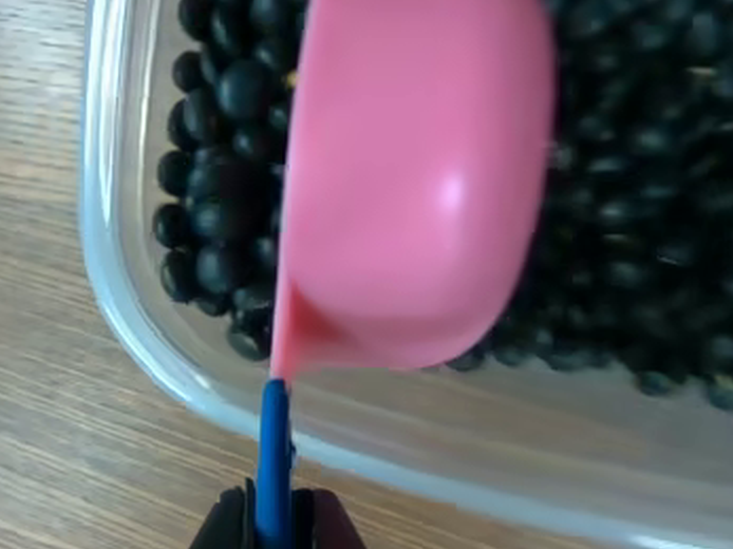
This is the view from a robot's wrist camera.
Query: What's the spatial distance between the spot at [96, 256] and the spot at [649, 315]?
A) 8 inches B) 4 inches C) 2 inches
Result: B
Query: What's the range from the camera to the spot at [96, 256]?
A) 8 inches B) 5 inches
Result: B
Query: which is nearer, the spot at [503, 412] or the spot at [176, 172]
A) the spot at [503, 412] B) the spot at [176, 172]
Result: B
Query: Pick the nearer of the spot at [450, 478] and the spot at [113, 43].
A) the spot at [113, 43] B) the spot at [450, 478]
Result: A
